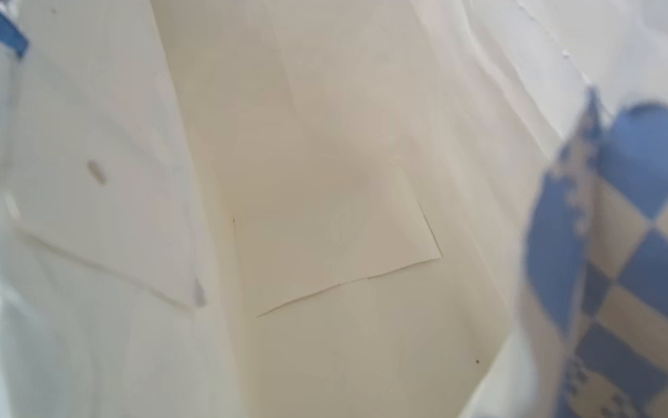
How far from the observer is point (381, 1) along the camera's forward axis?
230 millimetres

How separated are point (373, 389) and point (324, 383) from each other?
31 mm

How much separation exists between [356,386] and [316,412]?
1.17 inches

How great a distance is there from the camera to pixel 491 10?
142 mm

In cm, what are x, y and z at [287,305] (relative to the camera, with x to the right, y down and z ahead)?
(-3.4, 6.4, 33.1)

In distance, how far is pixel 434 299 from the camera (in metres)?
0.33

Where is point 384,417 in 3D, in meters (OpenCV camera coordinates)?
(0.031, 0.119, 0.289)

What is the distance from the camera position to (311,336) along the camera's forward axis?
31.9 cm

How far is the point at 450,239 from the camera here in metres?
0.32

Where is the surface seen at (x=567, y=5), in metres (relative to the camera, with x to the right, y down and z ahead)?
(0.055, -0.045, 0.107)

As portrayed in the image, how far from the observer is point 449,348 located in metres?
0.31

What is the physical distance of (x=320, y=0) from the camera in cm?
22.8

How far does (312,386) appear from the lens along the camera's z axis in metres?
0.30

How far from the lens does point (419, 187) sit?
1.128 feet
